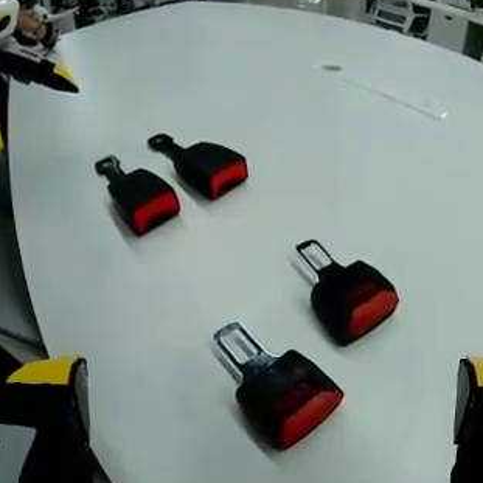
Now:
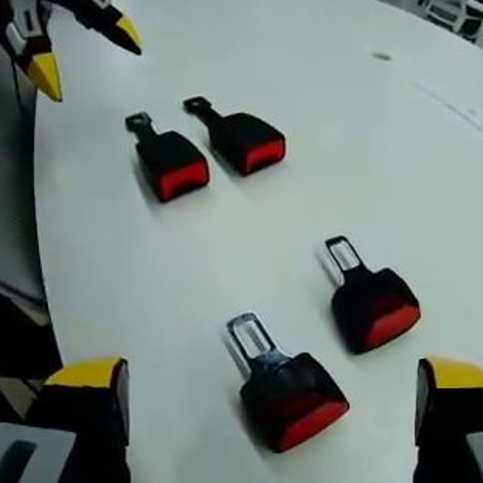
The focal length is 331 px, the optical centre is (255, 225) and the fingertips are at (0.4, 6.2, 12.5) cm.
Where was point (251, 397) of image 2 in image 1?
[246, 399]
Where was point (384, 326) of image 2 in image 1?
[364, 314]
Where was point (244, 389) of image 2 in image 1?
[239, 392]
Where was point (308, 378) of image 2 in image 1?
[297, 373]
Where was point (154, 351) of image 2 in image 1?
[144, 367]
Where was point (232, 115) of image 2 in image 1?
[193, 146]
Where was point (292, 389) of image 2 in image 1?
[284, 386]
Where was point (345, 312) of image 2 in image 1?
[324, 307]
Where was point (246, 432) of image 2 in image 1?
[246, 433]
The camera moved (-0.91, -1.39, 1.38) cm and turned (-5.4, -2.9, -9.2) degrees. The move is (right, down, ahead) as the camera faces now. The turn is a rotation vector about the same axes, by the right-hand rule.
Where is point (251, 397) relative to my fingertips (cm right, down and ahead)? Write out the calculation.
Match in image 1: (246, 399)
Lens distortion: large, but it mostly cancels out here
With the camera's turn undone = (246, 399) rotated by (5.4, 2.9, 9.2) degrees = (239, 359)
Parallax in y = 359 - 397 = -38 px
Pixels from centre = 359 - 225 = 134 px
Depth = (focal length × move down - pixels from centre × move ahead) / parallax = (331 × (-1.39) - 134 × 1.38) / (-38) = (-460.09 - 184.92) / (-38) = -645.01 / (-38) = 17.0 cm
Right of the camera ≈ -0.3 cm
Down from the camera ≈ 9.8 cm
From the fingertips = (right, down, depth) - fingertips = (-0.3, 9.8, 17.0) - (0.4, 6.2, 12.5) = (-0.7, 3.6, 4.5) cm
If I closed now, would that point be between the fingertips? no
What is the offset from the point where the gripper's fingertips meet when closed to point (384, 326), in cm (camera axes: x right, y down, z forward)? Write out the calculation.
Match in image 1: (364, 314)
Lens distortion: too large to triangulate
Depth by eye ≈ 19.2 cm
Right of the camera ≈ 8.2 cm
Down from the camera ≈ 6.4 cm
From the fingertips = (right, down, depth) - fingertips = (8.2, 6.4, 19.2) - (0.4, 6.2, 12.5) = (7.8, 0.2, 6.7) cm
If I closed now, would that point be between the fingertips? no
